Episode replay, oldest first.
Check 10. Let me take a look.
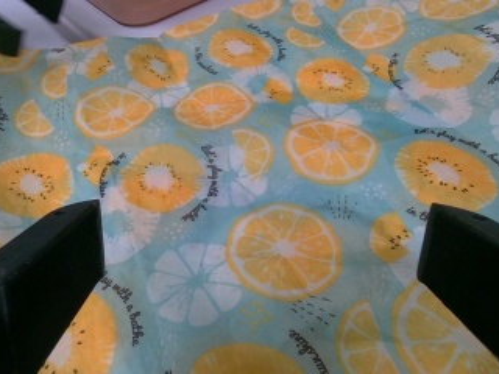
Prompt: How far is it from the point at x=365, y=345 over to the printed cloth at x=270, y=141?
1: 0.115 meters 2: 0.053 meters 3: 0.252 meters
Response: 1

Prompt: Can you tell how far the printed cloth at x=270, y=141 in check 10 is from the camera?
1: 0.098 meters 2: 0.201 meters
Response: 2

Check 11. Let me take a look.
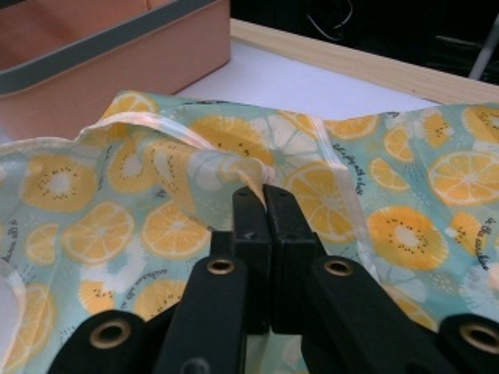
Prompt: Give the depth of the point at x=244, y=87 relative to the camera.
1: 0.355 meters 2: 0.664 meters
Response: 1

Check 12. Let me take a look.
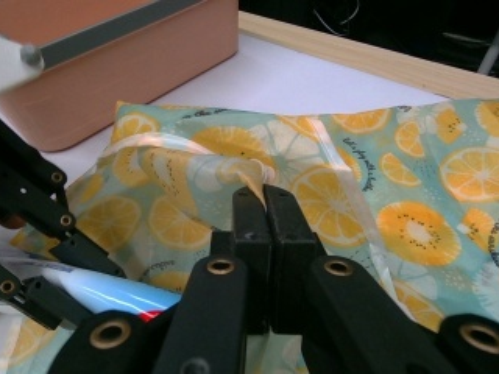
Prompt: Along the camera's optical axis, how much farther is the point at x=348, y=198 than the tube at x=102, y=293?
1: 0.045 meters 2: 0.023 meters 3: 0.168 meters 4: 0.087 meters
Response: 4

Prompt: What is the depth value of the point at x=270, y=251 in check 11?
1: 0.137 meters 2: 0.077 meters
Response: 2

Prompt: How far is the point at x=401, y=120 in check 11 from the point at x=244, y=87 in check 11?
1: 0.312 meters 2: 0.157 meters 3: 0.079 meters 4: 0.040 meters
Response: 2

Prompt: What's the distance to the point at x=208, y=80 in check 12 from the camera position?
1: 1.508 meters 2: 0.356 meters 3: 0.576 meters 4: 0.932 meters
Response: 2

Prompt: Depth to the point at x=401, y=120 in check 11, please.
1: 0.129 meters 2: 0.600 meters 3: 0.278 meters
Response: 3

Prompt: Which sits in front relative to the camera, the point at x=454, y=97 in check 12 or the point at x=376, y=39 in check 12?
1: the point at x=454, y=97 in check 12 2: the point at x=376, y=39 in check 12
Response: 1

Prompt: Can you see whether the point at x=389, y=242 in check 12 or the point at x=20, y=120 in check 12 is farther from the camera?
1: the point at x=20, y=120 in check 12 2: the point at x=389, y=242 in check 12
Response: 1

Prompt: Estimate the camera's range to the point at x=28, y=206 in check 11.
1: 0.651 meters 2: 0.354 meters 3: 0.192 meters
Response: 3

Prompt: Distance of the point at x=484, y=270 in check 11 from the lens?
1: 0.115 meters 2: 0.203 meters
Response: 2

